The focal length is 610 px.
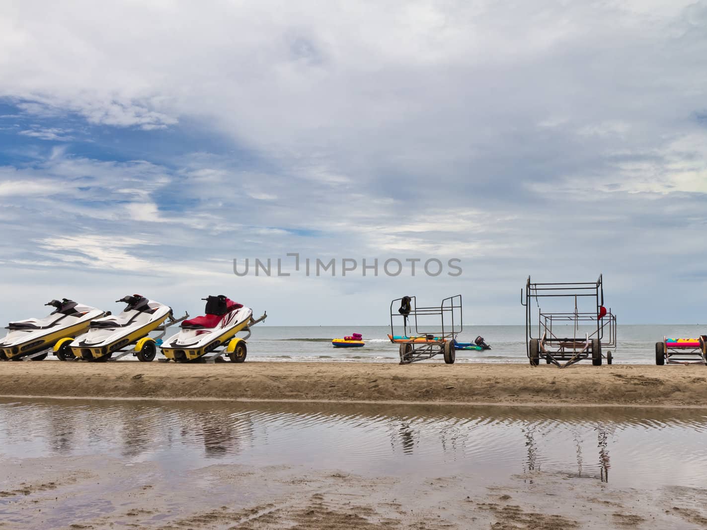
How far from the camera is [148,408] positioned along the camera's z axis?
526 inches

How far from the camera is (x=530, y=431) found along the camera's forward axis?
33.7 feet

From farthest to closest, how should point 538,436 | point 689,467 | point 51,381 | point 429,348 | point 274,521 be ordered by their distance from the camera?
point 429,348, point 51,381, point 538,436, point 689,467, point 274,521

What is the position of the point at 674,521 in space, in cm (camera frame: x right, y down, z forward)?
(291, 233, 562)

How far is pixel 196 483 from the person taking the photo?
22.8ft

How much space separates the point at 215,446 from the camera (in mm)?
9091

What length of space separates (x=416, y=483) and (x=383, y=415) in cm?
527

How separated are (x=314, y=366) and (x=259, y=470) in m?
10.9

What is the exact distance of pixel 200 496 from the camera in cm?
638

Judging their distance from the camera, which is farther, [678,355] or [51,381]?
[678,355]

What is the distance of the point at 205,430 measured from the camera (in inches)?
410

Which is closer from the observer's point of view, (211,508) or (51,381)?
(211,508)

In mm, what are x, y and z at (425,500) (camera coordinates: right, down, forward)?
(725, 2396, 6247)

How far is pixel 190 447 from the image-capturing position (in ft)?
29.5

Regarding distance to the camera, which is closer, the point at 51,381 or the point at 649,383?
the point at 649,383

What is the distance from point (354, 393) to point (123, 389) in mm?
6094

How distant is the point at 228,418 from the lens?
38.9 ft

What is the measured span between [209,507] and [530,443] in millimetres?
5208

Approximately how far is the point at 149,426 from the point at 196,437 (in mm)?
1620

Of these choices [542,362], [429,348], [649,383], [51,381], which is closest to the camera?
[649,383]

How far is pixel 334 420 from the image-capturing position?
11.6 metres

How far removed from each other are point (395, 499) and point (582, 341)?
15.6 metres

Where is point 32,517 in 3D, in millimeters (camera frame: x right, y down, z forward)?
(-2963, 2336, 5638)
